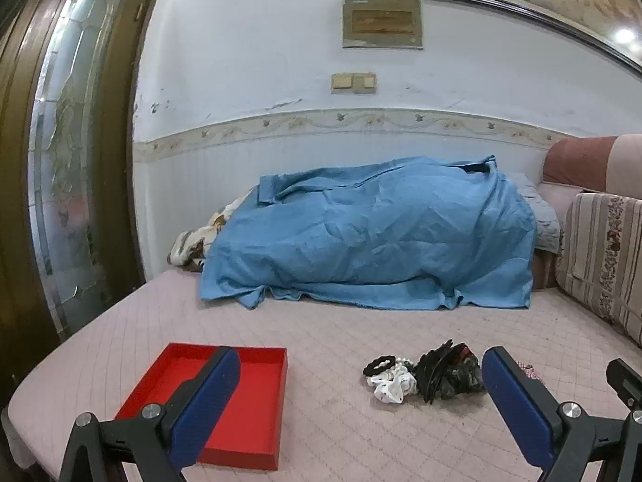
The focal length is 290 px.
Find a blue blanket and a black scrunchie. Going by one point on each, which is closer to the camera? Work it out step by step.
Blue blanket: at (412, 233), depth: about 73.9 cm
Black scrunchie: at (381, 363), depth: about 45.6 cm
Compare the depths: 45.6 < 73.9
Closer: black scrunchie
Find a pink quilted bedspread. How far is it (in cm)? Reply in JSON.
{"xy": [370, 478], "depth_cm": 25.8}
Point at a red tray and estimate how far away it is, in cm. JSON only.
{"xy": [244, 439], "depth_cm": 30.0}
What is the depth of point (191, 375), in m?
0.40
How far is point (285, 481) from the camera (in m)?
0.25
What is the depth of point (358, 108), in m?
0.96
